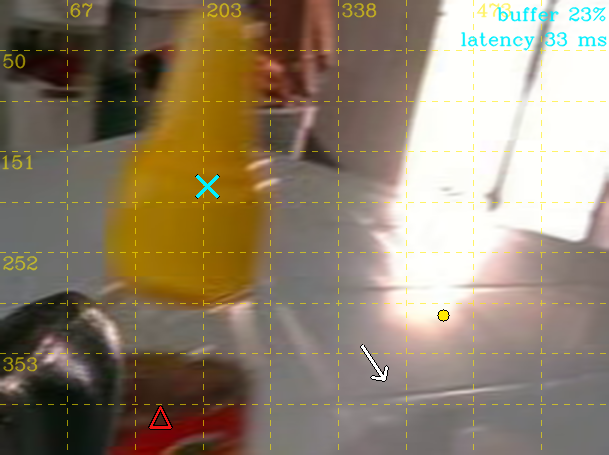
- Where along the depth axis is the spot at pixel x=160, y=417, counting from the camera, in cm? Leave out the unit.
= 17.5
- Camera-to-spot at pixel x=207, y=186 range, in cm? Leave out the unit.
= 17.0
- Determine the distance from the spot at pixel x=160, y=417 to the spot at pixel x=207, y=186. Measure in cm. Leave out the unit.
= 4.9
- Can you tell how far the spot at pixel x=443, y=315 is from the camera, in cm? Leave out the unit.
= 48.6
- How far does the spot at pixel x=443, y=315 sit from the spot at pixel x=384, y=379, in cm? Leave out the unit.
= 10.4
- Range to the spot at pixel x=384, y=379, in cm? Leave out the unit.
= 39.3
